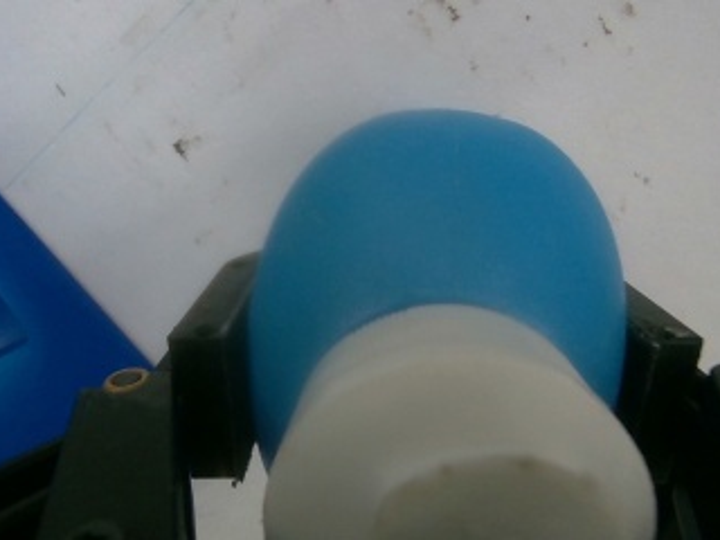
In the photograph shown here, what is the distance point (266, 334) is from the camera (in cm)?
8.0

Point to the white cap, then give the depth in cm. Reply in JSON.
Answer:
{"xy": [460, 439], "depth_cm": 4.9}

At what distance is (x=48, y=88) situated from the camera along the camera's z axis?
21.5 cm

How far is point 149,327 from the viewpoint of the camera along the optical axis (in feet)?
0.801

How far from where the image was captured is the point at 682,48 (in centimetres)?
19.5

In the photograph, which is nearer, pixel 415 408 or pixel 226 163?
pixel 415 408

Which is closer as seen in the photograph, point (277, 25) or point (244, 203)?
point (277, 25)

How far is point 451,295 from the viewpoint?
7.0cm

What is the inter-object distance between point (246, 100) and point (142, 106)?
0.047 meters

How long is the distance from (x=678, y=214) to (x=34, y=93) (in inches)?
11.42

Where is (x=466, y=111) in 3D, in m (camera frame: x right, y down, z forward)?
(0.045, -0.067, 0.207)

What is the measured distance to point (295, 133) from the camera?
214mm

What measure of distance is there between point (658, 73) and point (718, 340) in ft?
0.416

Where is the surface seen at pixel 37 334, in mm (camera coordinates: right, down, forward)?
(-134, 27, 202)

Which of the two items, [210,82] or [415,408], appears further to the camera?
[210,82]

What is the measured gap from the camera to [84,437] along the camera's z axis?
62mm

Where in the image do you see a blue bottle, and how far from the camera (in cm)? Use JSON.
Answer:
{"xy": [437, 257], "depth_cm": 7.2}

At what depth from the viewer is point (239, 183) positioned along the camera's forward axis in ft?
0.727

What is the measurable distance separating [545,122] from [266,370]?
17.6 centimetres
